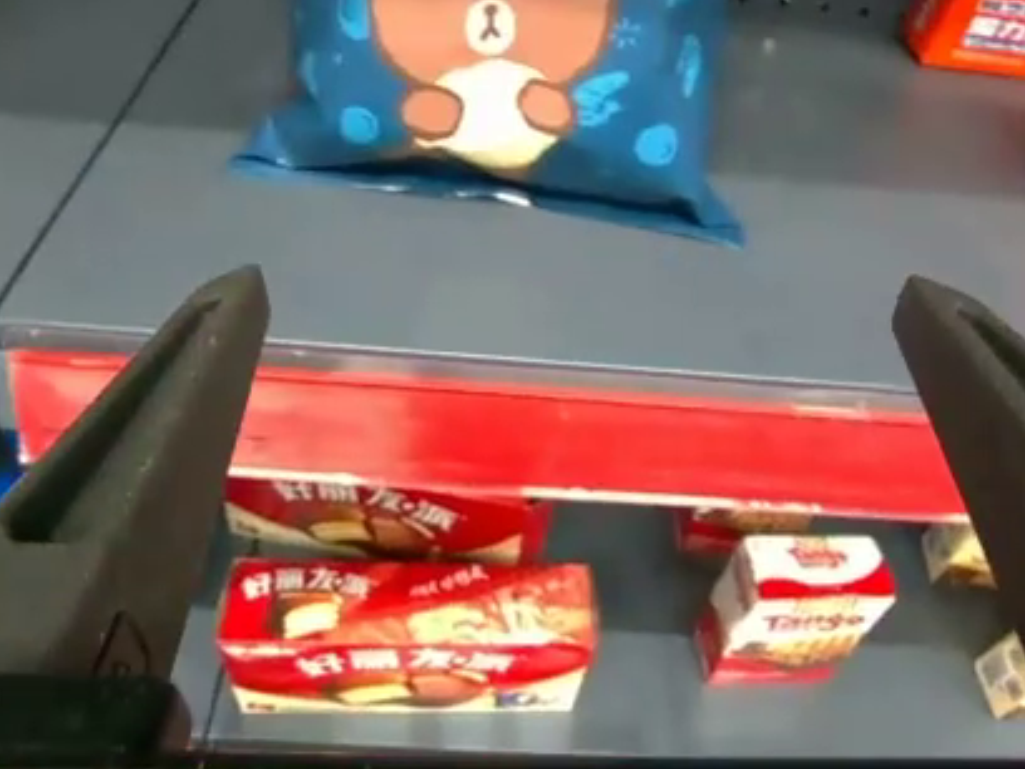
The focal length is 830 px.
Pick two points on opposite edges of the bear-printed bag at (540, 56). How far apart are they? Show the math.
Real size ≈ 14.5 cm
Endpoints: (295, 56), (714, 56)
Size in the image = 714 − 295 = 419 px
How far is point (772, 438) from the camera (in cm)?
27.3
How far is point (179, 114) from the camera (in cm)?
34.8
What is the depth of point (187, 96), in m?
0.36
